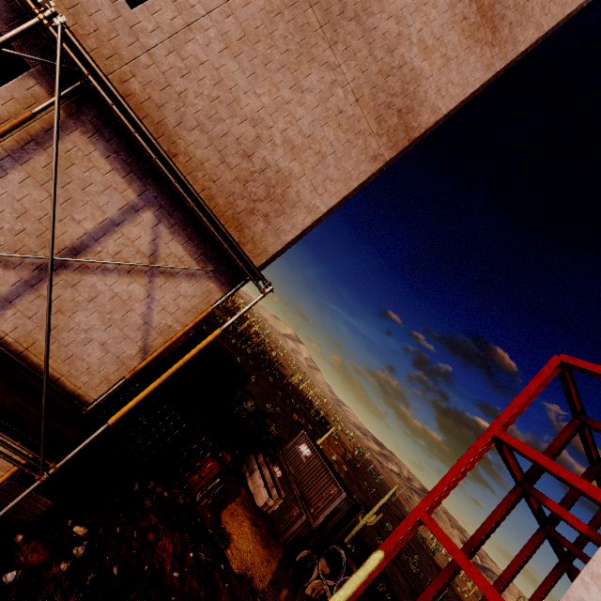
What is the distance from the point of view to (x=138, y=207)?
17.8ft

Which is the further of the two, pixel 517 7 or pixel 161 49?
pixel 517 7

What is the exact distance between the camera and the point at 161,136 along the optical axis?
533 centimetres

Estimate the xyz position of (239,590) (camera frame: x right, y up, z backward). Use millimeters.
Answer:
(-2527, -12088, -12539)

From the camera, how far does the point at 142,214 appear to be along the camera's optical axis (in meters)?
5.46

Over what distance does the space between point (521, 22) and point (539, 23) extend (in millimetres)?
677

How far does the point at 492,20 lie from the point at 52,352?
39.8 ft

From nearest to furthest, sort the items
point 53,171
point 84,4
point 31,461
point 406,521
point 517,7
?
point 53,171 → point 31,461 → point 84,4 → point 517,7 → point 406,521

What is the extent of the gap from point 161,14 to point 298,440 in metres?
23.5

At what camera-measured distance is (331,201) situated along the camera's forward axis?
6.74 meters

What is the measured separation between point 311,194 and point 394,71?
11.0 feet

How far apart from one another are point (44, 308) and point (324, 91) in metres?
6.72

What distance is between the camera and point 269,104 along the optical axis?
5867 mm

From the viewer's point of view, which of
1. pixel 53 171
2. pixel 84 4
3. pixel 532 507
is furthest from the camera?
pixel 532 507

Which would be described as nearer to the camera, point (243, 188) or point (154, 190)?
point (154, 190)

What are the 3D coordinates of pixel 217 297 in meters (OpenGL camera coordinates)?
(-1.73, 0.07, -6.24)

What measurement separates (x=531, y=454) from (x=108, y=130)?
14.3m

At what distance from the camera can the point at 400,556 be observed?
6744 centimetres

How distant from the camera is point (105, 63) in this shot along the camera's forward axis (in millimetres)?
4855

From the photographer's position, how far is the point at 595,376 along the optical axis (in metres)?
10.9

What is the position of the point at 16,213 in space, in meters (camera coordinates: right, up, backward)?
(-4.56, 1.39, -4.82)

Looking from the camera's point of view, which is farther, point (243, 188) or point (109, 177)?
point (243, 188)

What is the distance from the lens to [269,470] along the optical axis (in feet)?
70.1
